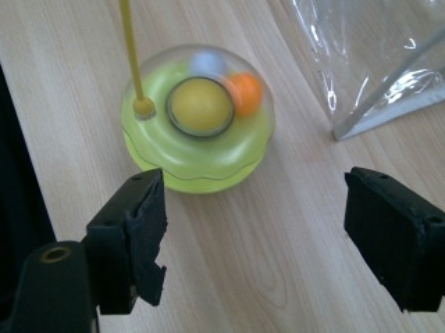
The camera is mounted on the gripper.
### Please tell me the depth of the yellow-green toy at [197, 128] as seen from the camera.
159 millimeters

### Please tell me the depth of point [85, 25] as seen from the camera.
226 millimeters

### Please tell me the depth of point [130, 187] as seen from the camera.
86 millimeters

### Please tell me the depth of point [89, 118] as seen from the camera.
211 millimeters

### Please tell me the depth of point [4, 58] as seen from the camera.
215 millimeters

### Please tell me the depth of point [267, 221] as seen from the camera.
209 millimeters

